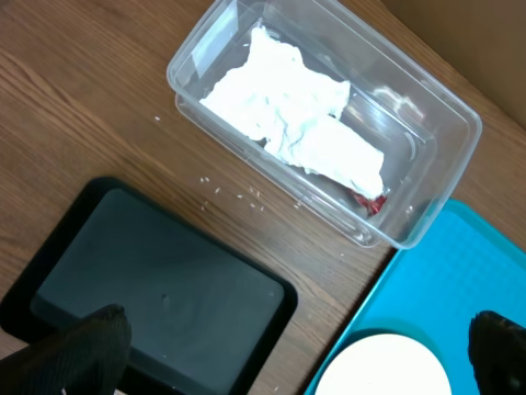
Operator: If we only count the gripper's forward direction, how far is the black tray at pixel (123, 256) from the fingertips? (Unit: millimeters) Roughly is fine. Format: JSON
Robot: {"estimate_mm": 271}
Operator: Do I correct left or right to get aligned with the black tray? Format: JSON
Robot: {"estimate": "left"}
